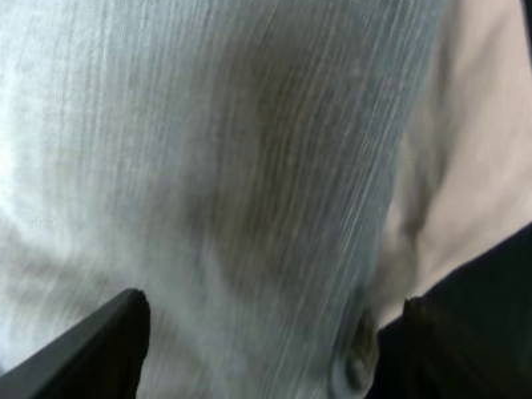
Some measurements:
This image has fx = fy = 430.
the black garment near (x=514, y=294) L/R: right
